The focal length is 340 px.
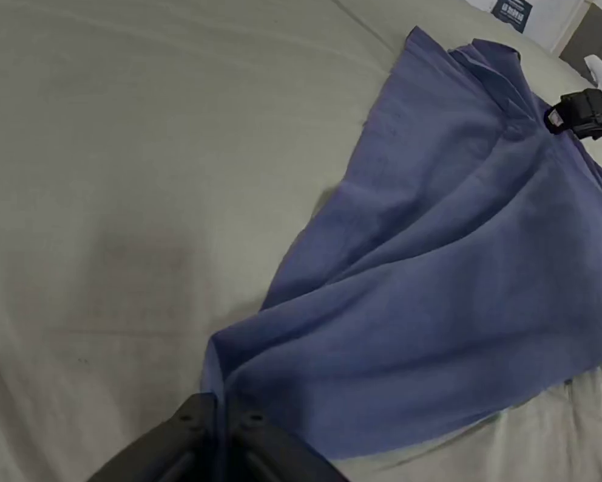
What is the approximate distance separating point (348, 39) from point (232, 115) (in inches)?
7.15

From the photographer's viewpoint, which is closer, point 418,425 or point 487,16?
point 418,425

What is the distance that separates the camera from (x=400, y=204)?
18.8cm

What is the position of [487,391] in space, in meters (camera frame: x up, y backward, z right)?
(-0.072, -0.149, 0.097)

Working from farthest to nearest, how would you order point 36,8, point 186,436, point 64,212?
point 36,8
point 64,212
point 186,436

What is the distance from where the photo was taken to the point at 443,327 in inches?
6.27

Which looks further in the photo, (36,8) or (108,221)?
(36,8)

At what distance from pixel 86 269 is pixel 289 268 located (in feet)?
0.281

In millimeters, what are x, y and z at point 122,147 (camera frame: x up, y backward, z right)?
(49, -155, -89)

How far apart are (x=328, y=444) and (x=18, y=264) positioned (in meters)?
0.146

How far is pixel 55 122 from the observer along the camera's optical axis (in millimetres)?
150

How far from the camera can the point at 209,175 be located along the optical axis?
0.528ft

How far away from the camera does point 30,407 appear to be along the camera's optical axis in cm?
8.5

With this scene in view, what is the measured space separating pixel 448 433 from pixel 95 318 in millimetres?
158

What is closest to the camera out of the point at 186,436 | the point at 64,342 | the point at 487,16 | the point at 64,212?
the point at 186,436

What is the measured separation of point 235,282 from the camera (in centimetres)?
13.7

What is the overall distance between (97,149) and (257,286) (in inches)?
4.25

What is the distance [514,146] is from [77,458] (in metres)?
0.363

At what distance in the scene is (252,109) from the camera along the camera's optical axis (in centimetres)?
19.6

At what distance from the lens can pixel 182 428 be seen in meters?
0.078

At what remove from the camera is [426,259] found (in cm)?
17.1

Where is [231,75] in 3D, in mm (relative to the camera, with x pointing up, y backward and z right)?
(111, -210, -42)

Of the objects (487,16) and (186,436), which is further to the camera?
(487,16)
